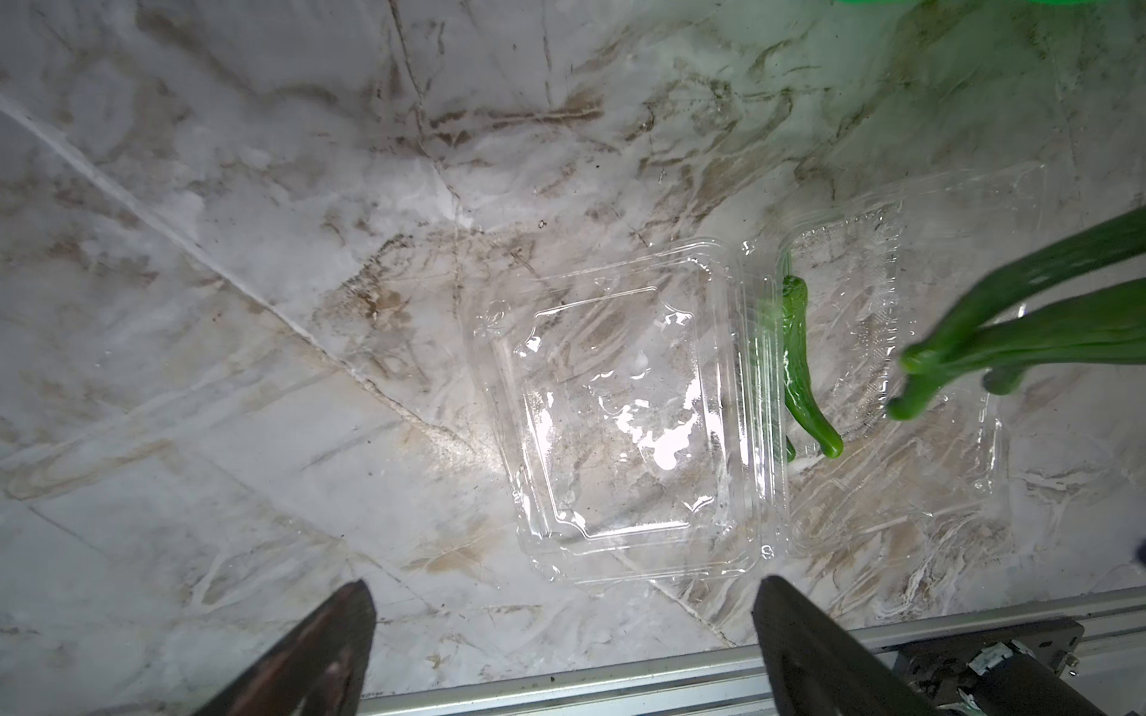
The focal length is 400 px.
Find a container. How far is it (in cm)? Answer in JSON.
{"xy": [627, 366], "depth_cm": 22.6}
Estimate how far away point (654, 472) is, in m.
0.249
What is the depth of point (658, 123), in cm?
19.3
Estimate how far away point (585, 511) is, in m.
0.248
